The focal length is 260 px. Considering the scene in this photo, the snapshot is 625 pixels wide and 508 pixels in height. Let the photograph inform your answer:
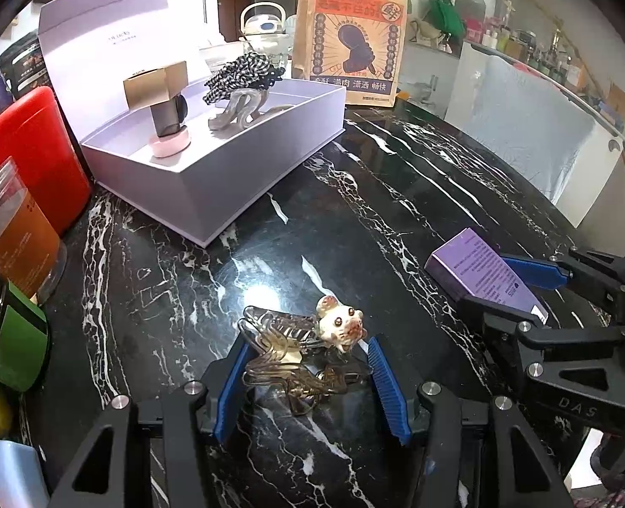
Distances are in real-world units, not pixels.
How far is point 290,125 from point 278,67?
0.307 ft

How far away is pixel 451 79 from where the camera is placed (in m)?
1.533

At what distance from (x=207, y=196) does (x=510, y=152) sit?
0.895 metres

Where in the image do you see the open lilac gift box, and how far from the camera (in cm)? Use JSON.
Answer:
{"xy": [243, 171], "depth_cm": 16.7}

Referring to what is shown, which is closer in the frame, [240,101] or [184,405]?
[184,405]

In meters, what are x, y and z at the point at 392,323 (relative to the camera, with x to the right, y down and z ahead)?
(0.044, 0.038, 0.134)

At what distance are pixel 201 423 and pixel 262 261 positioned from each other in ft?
0.356

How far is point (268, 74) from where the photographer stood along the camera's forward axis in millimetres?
213

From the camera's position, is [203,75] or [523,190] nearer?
[523,190]

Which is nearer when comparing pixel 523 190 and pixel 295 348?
pixel 295 348

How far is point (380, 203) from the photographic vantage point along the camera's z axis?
20.0cm

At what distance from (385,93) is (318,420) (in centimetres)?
43.5

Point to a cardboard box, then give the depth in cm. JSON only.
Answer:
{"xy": [159, 99], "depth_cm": 18.0}

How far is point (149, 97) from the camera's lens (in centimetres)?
17.4

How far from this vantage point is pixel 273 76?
0.710ft

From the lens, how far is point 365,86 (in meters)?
0.335

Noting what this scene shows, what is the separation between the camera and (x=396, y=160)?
0.249 metres

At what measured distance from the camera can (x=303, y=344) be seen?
0.097 meters

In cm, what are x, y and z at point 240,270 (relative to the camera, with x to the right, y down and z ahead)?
(-4.4, 1.0, 15.4)
